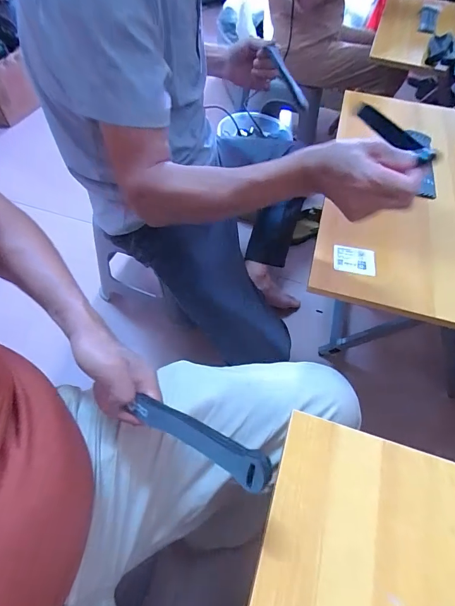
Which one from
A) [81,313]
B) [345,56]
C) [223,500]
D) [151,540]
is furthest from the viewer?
[345,56]

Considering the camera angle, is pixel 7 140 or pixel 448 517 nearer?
pixel 448 517

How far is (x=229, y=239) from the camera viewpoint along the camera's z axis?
67.2cm

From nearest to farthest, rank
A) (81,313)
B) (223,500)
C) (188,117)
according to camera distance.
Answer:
(81,313), (223,500), (188,117)

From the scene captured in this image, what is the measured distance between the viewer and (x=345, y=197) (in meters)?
0.395

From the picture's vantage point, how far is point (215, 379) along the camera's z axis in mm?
460

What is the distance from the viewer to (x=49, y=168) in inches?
63.04

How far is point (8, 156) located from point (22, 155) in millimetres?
60

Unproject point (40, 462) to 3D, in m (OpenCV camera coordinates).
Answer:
(-0.160, 0.136, 0.306)

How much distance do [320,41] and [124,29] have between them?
1056 millimetres

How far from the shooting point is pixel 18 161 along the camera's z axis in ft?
5.155

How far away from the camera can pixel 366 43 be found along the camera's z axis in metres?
1.188

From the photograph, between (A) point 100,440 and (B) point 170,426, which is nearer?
(B) point 170,426

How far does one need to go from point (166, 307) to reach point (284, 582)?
0.704m

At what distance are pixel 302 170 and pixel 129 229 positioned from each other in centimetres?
40.6

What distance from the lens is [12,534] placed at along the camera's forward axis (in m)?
0.274

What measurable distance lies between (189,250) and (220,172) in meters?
0.251

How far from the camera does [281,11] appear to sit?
129.4cm

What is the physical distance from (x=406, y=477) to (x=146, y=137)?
48.6 cm

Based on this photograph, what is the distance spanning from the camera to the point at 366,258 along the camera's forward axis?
0.528 meters

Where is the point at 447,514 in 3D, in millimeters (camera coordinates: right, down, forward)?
(209, 200, 340)

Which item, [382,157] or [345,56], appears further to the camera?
[345,56]

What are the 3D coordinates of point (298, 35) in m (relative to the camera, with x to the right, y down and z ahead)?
(0.227, -0.854, 1.121)
